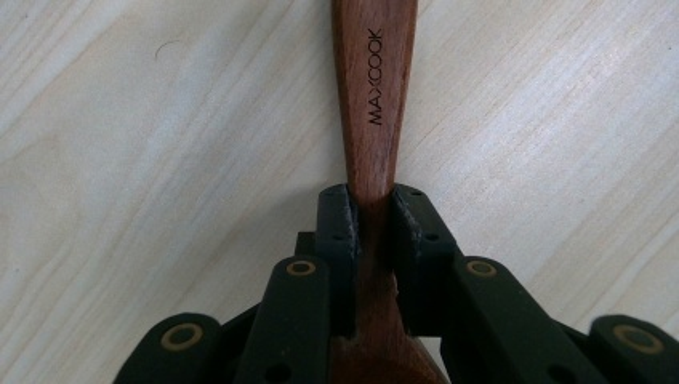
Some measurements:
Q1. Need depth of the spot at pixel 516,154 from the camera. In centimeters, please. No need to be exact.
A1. ~11 centimeters

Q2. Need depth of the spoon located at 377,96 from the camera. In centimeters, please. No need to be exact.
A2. ~8 centimeters

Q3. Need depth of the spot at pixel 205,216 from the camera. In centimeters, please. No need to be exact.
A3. ~11 centimeters

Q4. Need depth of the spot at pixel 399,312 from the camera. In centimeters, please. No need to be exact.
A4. ~9 centimeters

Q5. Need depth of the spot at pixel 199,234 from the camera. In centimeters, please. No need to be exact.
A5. ~11 centimeters

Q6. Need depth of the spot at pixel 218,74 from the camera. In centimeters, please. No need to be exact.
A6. ~11 centimeters

